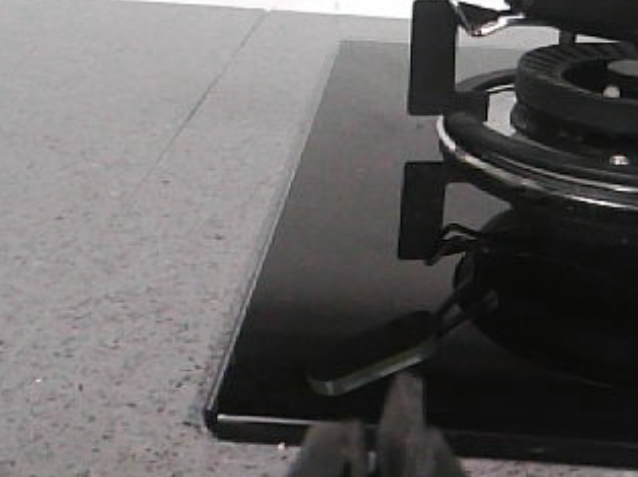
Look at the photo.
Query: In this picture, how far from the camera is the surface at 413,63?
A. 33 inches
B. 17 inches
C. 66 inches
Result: B
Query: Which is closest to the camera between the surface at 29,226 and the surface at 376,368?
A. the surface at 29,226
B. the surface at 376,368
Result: B
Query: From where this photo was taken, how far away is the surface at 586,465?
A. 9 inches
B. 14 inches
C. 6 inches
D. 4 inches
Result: A
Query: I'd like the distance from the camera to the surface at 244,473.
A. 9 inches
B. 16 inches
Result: A
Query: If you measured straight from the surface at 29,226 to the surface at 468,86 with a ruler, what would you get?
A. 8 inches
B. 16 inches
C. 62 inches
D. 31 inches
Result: A
